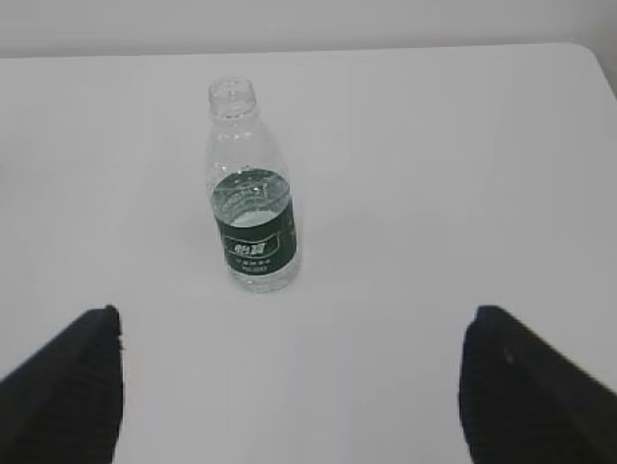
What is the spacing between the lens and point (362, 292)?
0.505 metres

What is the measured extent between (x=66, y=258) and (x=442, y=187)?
32.7 cm

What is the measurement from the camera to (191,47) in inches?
30.13

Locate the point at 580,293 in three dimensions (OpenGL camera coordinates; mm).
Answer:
(200, -45, -494)

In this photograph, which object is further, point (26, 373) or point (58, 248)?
point (58, 248)

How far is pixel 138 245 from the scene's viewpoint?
0.551 m

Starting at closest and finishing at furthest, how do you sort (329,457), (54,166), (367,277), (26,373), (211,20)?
1. (26,373)
2. (329,457)
3. (367,277)
4. (54,166)
5. (211,20)

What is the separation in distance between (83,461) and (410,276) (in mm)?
427

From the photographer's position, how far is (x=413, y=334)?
47.7 cm

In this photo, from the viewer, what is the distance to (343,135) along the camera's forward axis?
24.93 inches

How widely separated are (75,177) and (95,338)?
547 millimetres

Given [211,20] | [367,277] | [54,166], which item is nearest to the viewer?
[367,277]

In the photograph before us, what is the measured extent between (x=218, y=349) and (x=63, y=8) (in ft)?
1.567

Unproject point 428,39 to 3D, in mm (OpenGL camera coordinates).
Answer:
(137, 220, -742)

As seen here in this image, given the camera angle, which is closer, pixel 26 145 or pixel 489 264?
pixel 489 264

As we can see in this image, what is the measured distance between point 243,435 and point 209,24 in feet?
1.599

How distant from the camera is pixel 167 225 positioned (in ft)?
1.852

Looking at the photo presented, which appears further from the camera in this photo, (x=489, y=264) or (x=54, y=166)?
(x=54, y=166)

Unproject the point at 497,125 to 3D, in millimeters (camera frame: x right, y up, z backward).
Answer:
(182, 103, -633)

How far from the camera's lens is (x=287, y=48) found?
761 mm

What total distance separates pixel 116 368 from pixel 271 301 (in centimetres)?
39.0

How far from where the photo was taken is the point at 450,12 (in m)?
0.716

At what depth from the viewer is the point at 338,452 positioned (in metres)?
0.421
